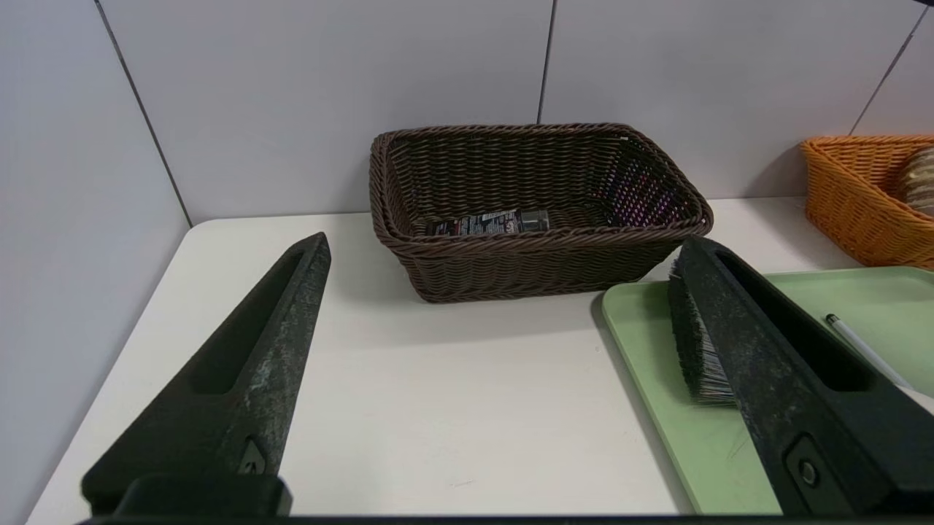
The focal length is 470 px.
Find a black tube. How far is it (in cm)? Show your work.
Position in the image: (488, 222)
Edges: (428, 225), (549, 220)
Apparent size = sqrt((549 - 428)**2 + (225 - 220)**2) = 121 px
True size ~ 13.9 cm
Distance = focal length * true size / apparent size = 470 * 13.9 / 121 = 54.0 cm
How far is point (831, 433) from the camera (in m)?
0.068
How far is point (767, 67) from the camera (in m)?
0.512
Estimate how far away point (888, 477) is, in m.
0.060
